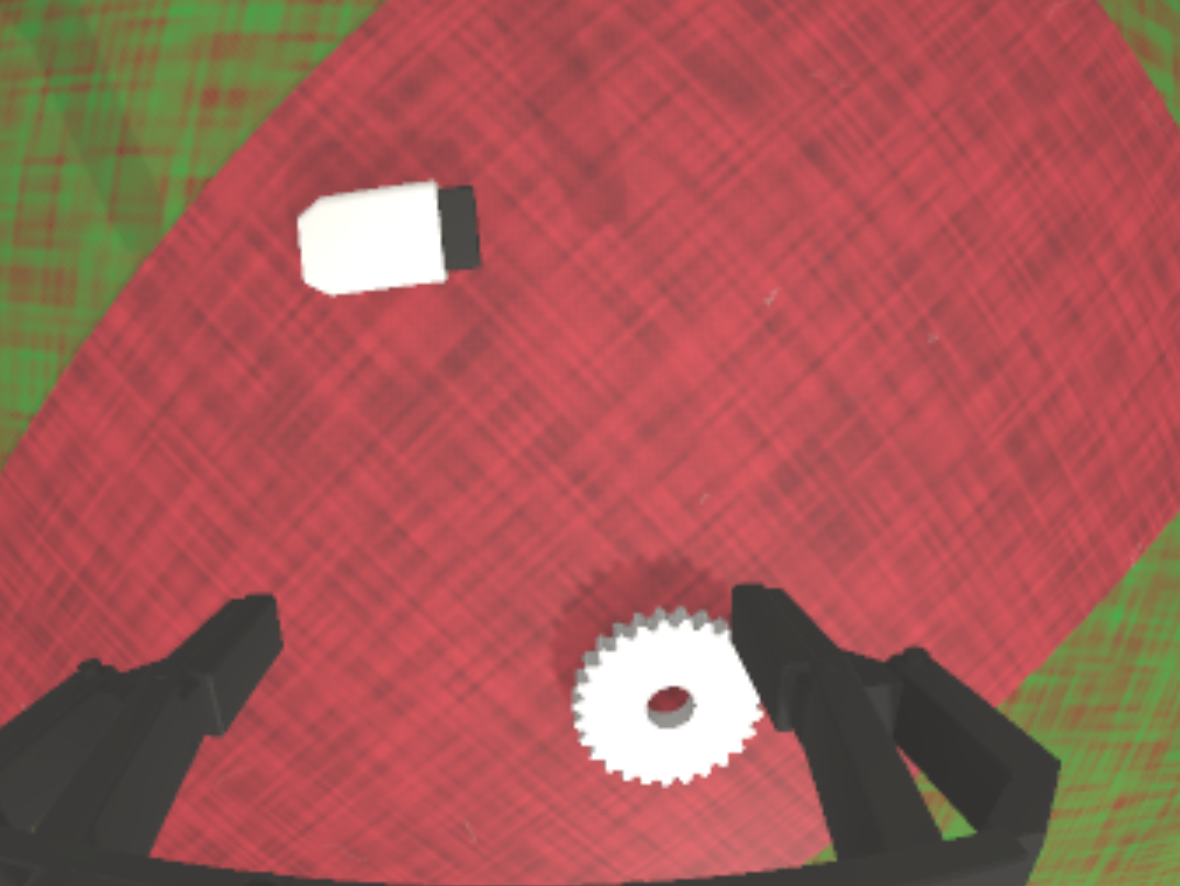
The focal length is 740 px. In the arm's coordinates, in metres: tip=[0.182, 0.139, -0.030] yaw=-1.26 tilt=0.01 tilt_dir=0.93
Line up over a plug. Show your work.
Plug: pixel (390, 236)
Where the gripper would land: (510, 551)
Error right in the image ≈ -0.025 m
Error up in the image ≈ 0.079 m
Image right, in the arm's axes = (cos(yaw), sin(yaw)) = (cos(-1.26), sin(-1.26)) = (0.306, -0.952)
Image up, in the arm's axes = (-sin(yaw), cos(yaw)) = (0.952, 0.306)
Move = error right × image right + error up × image up = -0.025 × (0.306, -0.952) + 0.079 × (0.952, 0.306) = (0.068, 0.048) m
Goal = tip + move = (0.182, 0.139) + (0.068, 0.048) = (0.250, 0.187) m
Distance to move = √(0.068² + 0.048²) = 0.083 m
Already lined up (within 0.02 m)? 0.083 ≥ 0.02, so no
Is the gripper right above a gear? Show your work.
Gear: pixel (649, 667)
Where the gripper would land: (510, 551)
Error right in the image ≈ 0.035 m
Error up in the image ≈ -0.030 m
Image right, in the arm's axes = (cos(yaw), sin(yaw)) = (cos(-1.26), sin(-1.26)) = (0.306, -0.952)
Image up, in the arm's axes = (-sin(yaw), cos(yaw)) = (0.952, 0.306)
Move = error right × image right + error up × image up = 0.035 × (0.306, -0.952) + (-0.030) × (0.952, 0.306) = (-0.018, -0.043) m
Goal = tip + move = (0.182, 0.139) + (-0.018, -0.043) = (0.164, 0.096) m
Distance to move = √((-0.018)² + (-0.043)²) = 0.047 m
Lined up (within 0.02 m)? 0.047 ≥ 0.02, so no
